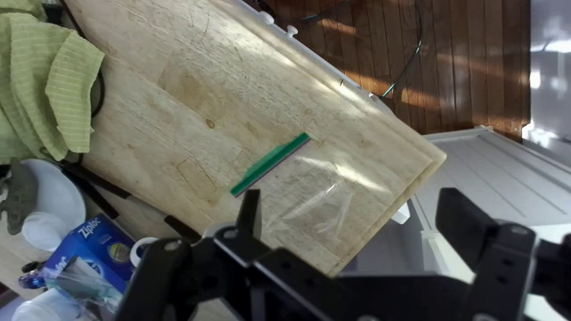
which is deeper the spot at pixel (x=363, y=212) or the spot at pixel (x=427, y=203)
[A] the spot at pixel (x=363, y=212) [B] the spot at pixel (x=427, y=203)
B

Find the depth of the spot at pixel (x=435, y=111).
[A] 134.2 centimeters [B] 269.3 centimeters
A

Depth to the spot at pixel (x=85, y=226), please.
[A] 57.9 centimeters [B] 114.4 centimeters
A

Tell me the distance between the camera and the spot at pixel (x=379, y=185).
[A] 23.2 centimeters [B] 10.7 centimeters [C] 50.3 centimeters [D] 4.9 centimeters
C

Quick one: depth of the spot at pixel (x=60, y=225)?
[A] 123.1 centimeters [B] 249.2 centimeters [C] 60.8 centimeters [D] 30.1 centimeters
C

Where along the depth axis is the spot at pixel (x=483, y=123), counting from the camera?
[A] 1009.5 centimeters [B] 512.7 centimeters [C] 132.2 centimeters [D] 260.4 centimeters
C

